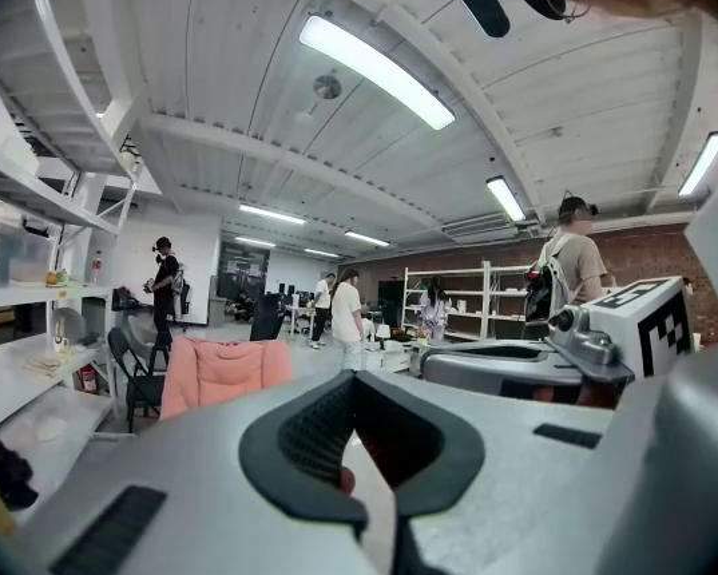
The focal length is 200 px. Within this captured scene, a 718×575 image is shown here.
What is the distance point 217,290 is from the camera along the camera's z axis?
189.70 inches

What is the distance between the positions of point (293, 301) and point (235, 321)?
7.369ft

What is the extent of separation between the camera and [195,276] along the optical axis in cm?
401.1

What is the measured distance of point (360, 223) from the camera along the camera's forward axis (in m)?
4.64

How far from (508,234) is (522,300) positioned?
4.265 feet

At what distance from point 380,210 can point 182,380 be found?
3828 mm

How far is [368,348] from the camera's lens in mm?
2906

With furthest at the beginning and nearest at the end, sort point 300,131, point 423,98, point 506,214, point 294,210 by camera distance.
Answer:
point 294,210, point 506,214, point 300,131, point 423,98

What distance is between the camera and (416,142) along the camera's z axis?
1.86 m

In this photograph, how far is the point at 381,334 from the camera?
299.9 cm

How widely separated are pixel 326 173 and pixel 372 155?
0.65 meters

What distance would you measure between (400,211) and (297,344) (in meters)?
3.52

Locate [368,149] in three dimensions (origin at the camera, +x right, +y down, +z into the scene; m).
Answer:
(0.117, -1.619, 2.064)

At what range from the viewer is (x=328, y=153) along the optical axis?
2179 millimetres

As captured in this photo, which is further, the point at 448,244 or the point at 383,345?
the point at 448,244

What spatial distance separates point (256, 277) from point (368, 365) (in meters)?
4.13

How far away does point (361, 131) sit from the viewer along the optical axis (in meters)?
1.79

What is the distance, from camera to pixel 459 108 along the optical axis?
1.31 metres

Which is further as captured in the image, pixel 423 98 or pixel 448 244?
pixel 448 244

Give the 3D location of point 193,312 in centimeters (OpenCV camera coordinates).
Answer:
(-401.5, 65.2, 407.3)

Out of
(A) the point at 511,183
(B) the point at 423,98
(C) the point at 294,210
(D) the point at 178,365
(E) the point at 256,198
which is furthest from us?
(C) the point at 294,210

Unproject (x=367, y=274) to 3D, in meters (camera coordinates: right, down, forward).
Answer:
(0.265, -0.420, 6.644)

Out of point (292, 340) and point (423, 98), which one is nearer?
point (423, 98)
